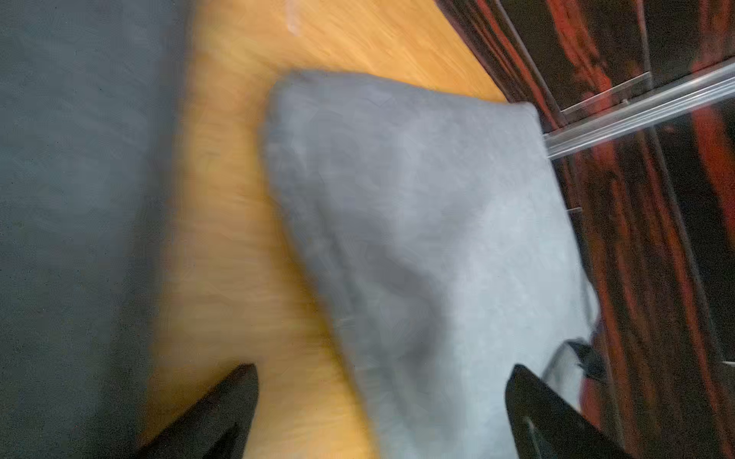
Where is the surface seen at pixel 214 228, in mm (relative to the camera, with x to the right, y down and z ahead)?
(-58, 0, 95)

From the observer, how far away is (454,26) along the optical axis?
30.6 cm

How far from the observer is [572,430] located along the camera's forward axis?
6.4cm

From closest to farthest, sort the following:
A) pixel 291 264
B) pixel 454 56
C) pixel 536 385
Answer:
pixel 536 385, pixel 291 264, pixel 454 56

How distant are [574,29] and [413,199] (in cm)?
37.5

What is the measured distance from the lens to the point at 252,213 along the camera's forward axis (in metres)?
0.105

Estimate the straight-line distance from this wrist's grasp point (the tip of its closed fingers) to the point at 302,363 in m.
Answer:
0.033

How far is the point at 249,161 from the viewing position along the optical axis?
0.107 metres

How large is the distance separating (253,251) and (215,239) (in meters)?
0.014

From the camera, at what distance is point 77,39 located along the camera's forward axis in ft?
0.227

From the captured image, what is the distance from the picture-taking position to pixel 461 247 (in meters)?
0.137

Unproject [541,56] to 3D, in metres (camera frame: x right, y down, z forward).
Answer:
(0.236, -0.225, 0.356)

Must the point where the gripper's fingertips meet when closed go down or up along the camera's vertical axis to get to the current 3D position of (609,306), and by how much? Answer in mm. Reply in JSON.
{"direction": "down", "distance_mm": 64}

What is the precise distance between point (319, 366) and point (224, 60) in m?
0.129

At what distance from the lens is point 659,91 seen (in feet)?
1.278

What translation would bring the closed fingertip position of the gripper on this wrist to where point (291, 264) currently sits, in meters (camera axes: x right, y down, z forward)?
(-0.035, -0.036, 0.017)

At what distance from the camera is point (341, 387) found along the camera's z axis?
0.120m

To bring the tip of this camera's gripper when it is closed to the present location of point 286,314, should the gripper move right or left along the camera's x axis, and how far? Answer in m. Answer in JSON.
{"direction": "left", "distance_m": 0.036}

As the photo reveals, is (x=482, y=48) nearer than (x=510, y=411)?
No

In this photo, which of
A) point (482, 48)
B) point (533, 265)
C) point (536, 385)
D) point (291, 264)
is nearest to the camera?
point (536, 385)

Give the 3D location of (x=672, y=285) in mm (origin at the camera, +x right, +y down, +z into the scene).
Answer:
(426, 74, 361)

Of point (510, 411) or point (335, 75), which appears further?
point (335, 75)

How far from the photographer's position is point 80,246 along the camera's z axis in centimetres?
6.6

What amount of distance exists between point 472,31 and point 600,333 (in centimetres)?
46.3

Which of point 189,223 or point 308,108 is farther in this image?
point 308,108

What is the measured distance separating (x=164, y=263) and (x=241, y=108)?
0.065 meters

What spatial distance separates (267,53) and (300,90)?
0.090 feet
